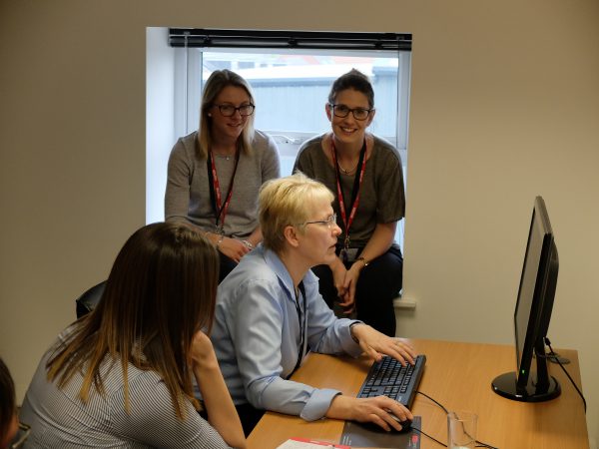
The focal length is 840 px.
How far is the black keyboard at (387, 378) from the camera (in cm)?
228.9
